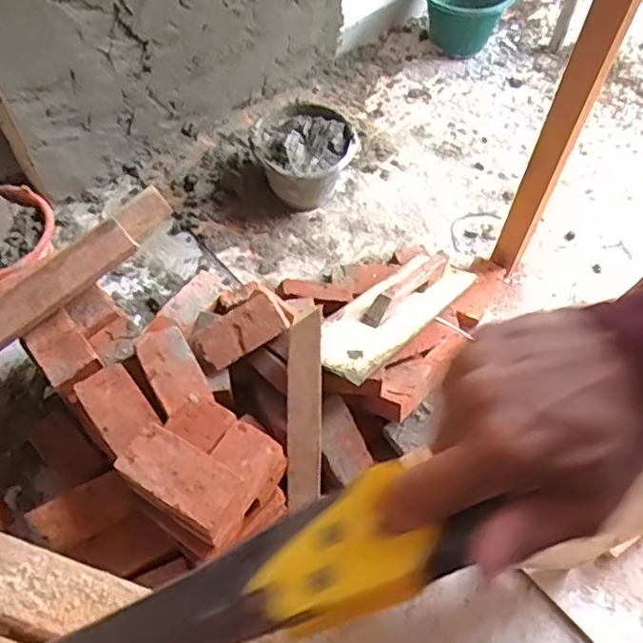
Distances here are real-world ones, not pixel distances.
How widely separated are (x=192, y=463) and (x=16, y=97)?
2.766ft

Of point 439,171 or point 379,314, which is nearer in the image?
point 379,314

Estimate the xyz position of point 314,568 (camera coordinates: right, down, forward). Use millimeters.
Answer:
(-3, 104, 261)

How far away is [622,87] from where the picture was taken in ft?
5.789

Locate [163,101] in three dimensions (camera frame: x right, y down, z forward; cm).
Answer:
(-37.0, -51.5, 145.0)

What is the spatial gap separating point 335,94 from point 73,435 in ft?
3.566

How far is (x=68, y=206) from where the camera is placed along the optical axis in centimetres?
147.8

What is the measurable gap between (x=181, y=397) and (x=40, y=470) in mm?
398

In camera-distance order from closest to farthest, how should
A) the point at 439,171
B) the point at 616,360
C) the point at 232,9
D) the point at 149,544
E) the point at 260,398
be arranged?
the point at 616,360, the point at 149,544, the point at 260,398, the point at 232,9, the point at 439,171

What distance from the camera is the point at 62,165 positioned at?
4.623ft

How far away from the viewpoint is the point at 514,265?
4.782 ft

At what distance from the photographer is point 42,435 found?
1160mm

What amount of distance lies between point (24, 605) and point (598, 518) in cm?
28.2

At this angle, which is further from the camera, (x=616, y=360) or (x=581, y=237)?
(x=581, y=237)

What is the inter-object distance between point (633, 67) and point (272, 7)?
1.081 metres

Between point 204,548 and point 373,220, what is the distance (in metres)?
0.904

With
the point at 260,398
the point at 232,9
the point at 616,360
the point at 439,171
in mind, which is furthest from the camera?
the point at 439,171

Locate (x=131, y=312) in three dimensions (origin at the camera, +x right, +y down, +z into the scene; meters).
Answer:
(-0.418, -0.020, 1.367)

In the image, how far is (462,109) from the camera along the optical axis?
5.446 feet

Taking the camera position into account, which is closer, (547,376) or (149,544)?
(547,376)

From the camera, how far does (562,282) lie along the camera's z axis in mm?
1434

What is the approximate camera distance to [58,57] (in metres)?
1.228

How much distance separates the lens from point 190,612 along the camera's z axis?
0.278m
